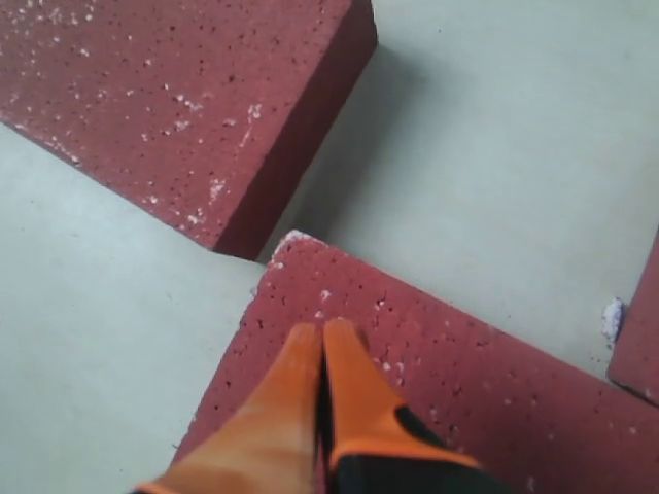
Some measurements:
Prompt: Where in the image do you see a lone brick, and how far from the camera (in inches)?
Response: (176, 103), 7.8 inches

